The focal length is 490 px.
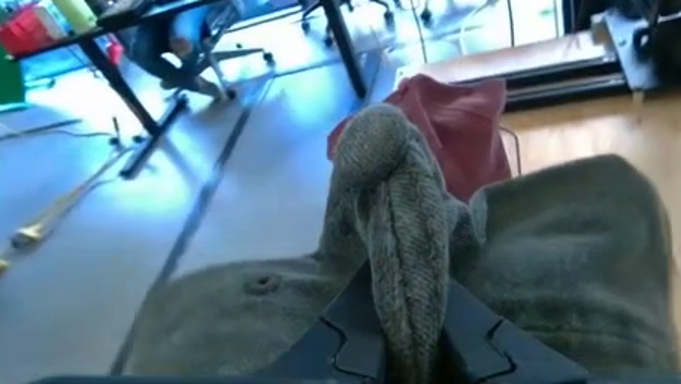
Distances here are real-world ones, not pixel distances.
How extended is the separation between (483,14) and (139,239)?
2194 mm

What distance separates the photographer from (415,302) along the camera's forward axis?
0.249ft

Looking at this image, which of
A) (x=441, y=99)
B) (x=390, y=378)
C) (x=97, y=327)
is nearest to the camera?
(x=390, y=378)

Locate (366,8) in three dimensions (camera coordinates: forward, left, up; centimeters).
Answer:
(323.3, -17.8, 122.9)

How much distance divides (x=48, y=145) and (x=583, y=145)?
3743mm

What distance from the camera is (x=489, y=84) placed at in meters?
0.469

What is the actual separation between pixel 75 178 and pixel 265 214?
155.2cm

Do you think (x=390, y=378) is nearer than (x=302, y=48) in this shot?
Yes

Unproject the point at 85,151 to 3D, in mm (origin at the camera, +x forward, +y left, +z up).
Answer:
(3186, 1657, 263)

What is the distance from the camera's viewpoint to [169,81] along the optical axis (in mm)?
2861

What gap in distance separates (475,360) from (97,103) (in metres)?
4.023

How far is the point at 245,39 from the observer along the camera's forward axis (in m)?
3.594

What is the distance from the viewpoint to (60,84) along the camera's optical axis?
13.826 feet

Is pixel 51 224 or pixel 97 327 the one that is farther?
pixel 51 224

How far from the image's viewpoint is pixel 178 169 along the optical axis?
2.648m

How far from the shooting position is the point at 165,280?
6.707 feet

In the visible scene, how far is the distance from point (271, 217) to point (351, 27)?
1597mm

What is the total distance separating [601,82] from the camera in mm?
632

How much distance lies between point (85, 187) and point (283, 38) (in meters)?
1.617

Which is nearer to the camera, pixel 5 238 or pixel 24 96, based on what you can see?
pixel 5 238

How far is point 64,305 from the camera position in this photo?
7.047 ft

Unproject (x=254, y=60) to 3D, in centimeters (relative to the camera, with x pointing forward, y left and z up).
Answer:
(333.9, 58.6, 90.2)

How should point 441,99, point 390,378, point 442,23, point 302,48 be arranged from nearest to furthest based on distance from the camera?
point 390,378 → point 441,99 → point 442,23 → point 302,48
